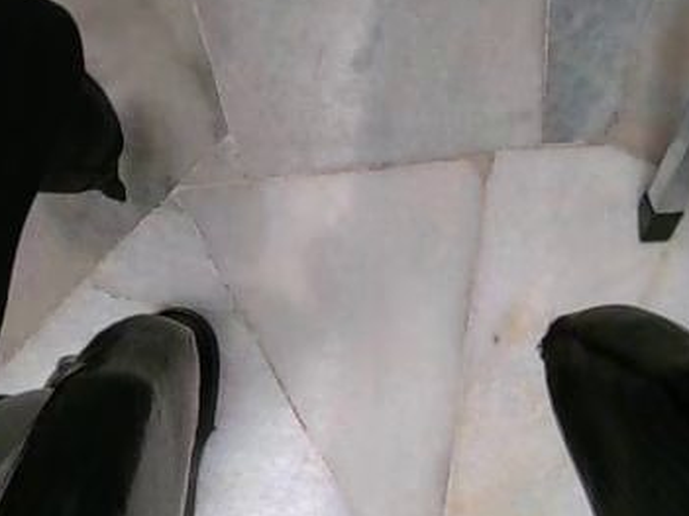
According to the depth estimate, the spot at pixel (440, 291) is 622 millimetres from the camera.
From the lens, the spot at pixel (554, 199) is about 623 millimetres away.
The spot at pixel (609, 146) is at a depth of 623 millimetres.
